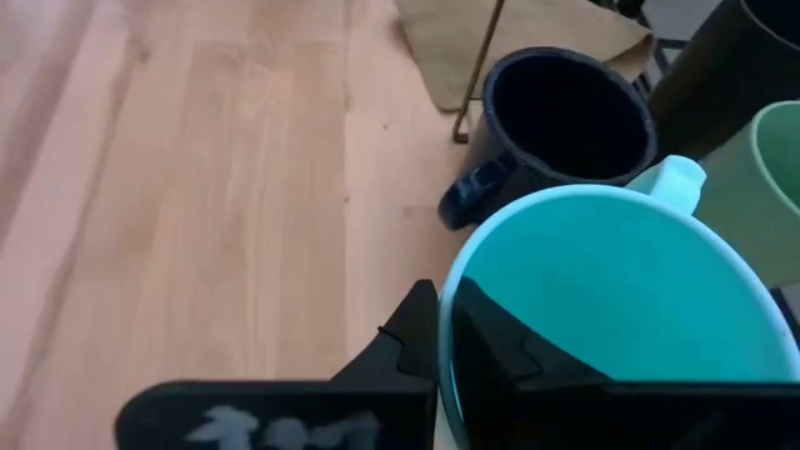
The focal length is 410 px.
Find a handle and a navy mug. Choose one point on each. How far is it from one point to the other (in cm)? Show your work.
Handle: pixel (479, 185), depth ≈ 22.0 cm
Navy mug: pixel (565, 133), depth ≈ 28.2 cm
Gap across the image ≈ 8.4 cm
Depth gap = 28.2 − 22.0 = 6.2 cm
Straight-line distance = √(gap across the image² + depth gap²) = √(8.4² + 6.2²) = 10.4 cm
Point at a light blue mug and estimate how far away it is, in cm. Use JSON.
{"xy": [595, 260], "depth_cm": 12.4}
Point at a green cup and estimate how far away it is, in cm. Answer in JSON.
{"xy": [748, 210], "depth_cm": 18.4}
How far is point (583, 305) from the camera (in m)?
0.135
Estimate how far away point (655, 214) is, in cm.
10.7
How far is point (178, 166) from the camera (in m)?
0.322
